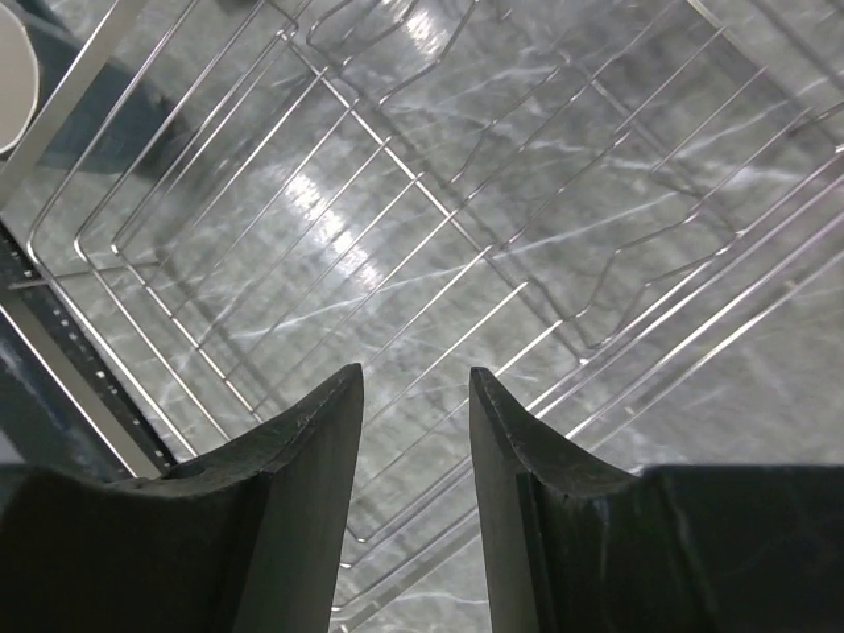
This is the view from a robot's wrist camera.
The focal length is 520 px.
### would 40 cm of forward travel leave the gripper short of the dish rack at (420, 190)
no

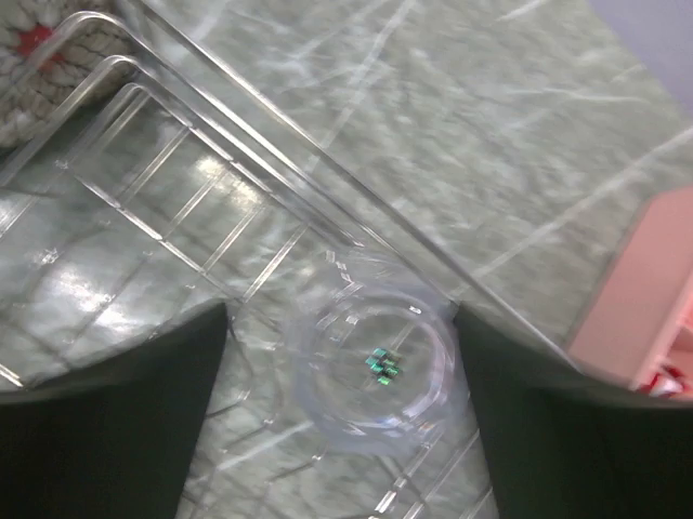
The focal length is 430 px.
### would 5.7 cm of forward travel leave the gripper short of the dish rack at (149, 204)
yes

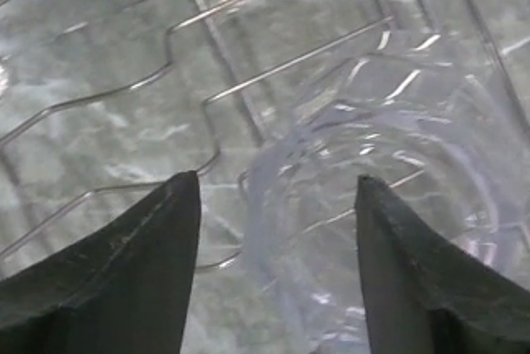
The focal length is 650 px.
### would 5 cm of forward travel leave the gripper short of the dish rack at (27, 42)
yes

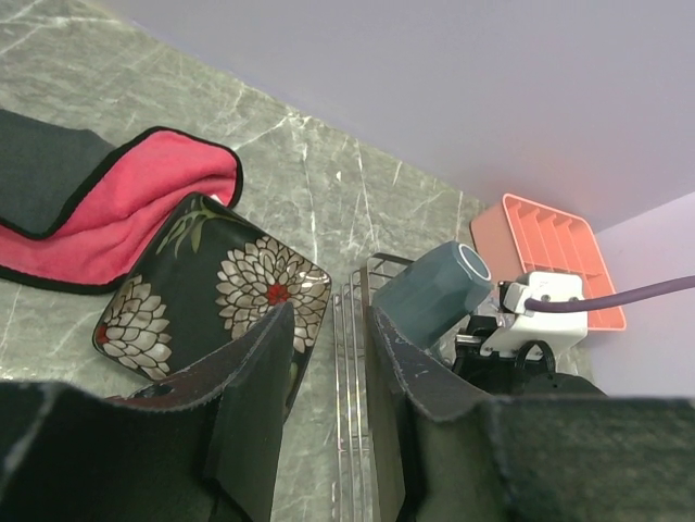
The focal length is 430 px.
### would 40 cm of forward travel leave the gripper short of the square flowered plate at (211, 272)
no

